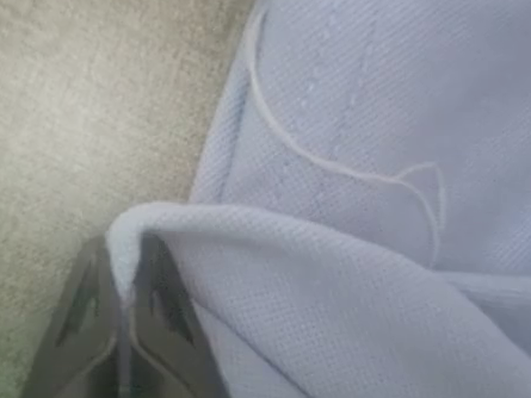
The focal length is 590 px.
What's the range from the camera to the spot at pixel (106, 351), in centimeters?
Its depth is about 7.3 cm.
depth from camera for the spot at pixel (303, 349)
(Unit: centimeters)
Around 10.1 cm.
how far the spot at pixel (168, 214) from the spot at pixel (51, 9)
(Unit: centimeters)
Around 3.8 cm, point to point.
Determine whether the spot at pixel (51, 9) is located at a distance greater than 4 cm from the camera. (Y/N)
Y.
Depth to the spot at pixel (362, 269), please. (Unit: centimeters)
It's 9.9 cm away.
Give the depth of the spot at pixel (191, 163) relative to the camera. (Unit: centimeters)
Approximately 10.0 cm.
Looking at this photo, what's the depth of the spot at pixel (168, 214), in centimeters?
Roughly 9.2 cm.
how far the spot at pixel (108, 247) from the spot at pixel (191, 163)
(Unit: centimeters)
The distance is about 2.1 cm.
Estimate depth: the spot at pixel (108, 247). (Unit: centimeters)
Estimated at 9.0 cm.
